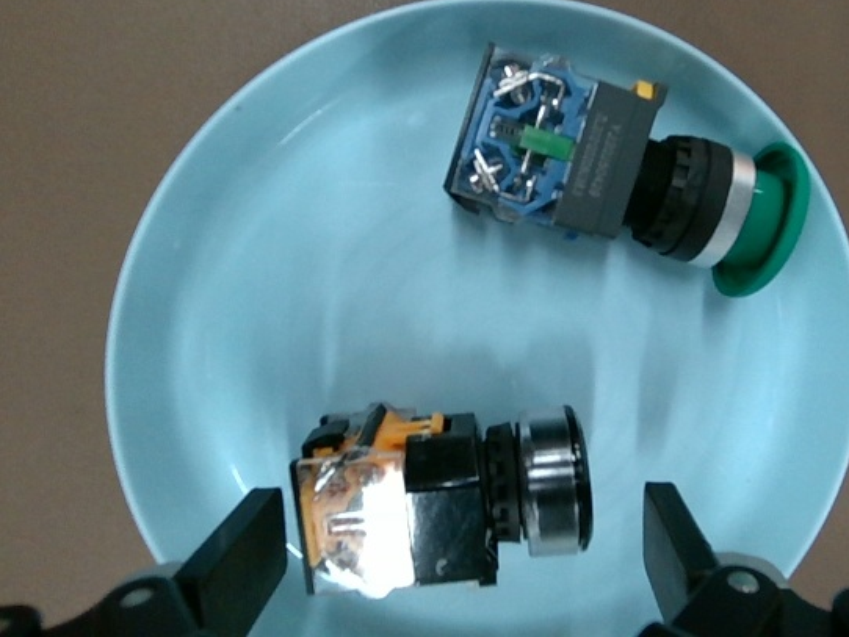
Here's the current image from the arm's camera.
If the orange switch at (431, 501) were turned to face the green-capped switch at (603, 174), would it be facing to the right or left in the photo? Answer: right
If this photo were rotated 90 degrees counterclockwise, would the green-capped switch at (603, 174) be above or below the orange switch at (431, 501)? Answer: above
Suppose a toy car drives from the blue plate at (237, 279) straight to the photo's right side. Does it have to cross the middle of the photo? Answer: yes
Using top-left origin pixel coordinates, which of the green-capped switch at (603, 174) or the orange switch at (431, 501) has the maximum vertical coordinate? Answer: the orange switch
